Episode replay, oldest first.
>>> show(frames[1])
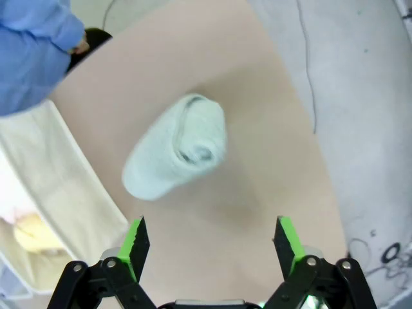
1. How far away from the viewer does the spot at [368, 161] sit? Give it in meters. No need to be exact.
1.27 metres
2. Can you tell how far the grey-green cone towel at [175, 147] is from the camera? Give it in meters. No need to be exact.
0.15 metres
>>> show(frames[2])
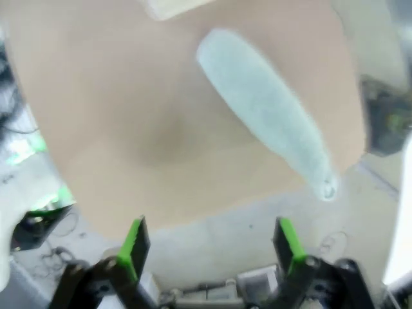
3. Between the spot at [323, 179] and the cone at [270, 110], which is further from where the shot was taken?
the cone at [270, 110]
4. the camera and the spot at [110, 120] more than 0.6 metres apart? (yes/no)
no
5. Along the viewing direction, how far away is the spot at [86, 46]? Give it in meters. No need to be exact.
0.33 metres
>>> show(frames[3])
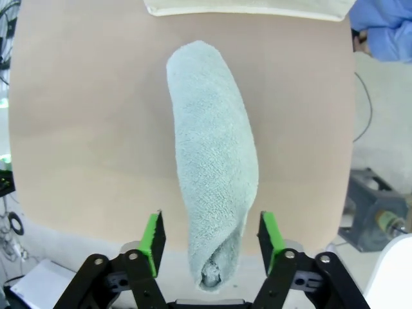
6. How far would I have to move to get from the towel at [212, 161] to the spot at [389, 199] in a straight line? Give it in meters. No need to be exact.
1.02 metres
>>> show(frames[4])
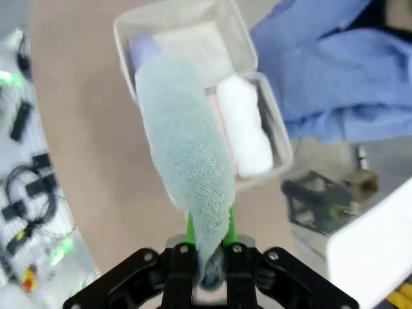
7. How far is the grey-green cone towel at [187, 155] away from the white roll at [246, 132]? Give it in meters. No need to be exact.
0.37 metres
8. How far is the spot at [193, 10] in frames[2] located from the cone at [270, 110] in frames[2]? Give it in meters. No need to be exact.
0.21 metres
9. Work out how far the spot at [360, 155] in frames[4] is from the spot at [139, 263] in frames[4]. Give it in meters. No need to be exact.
2.07 metres
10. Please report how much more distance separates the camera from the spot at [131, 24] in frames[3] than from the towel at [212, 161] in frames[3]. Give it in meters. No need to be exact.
0.13 metres
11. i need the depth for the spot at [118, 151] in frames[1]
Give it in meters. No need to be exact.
0.36 metres
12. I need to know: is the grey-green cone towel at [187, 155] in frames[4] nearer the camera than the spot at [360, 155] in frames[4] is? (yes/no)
yes
